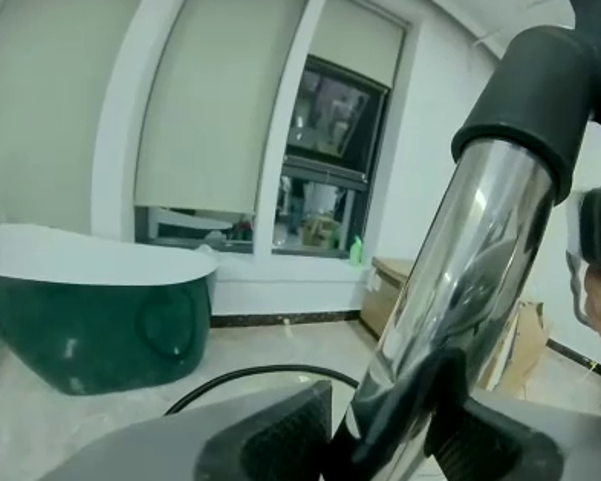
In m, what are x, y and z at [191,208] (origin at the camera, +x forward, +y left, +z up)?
(1.466, 0.670, 0.201)

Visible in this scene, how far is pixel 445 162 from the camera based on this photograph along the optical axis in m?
1.591

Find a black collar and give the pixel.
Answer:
(543, 104)

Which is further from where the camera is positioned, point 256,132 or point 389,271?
point 256,132

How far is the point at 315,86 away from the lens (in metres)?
1.538

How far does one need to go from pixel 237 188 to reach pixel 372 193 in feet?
3.150

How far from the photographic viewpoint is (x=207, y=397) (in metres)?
0.888

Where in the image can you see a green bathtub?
[86,318]

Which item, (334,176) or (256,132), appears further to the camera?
(334,176)

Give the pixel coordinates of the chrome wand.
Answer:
[459,296]

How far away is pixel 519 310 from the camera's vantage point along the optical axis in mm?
549

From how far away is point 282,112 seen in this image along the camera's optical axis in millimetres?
1336

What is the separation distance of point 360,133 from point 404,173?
18.64 inches

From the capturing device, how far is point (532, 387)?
73.9 cm

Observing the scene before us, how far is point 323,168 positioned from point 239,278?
942mm

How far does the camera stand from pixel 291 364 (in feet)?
3.790

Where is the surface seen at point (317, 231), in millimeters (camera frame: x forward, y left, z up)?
(1776, -124, 71)

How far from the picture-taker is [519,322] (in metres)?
0.553

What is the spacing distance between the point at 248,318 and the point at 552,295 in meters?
2.470
